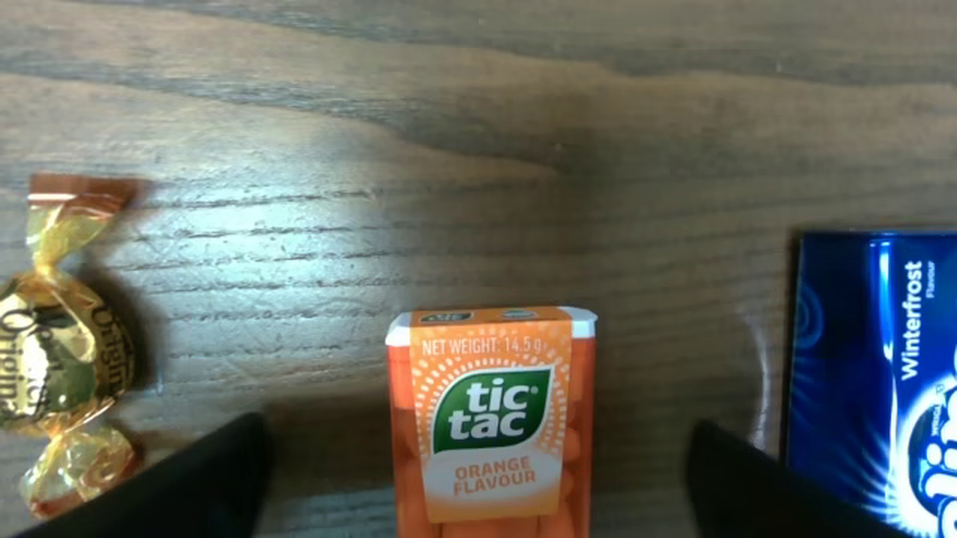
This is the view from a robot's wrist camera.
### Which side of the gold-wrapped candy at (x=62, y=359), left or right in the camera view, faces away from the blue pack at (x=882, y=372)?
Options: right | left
left

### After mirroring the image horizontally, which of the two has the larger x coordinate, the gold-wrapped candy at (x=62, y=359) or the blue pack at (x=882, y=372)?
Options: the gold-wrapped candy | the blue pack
the gold-wrapped candy

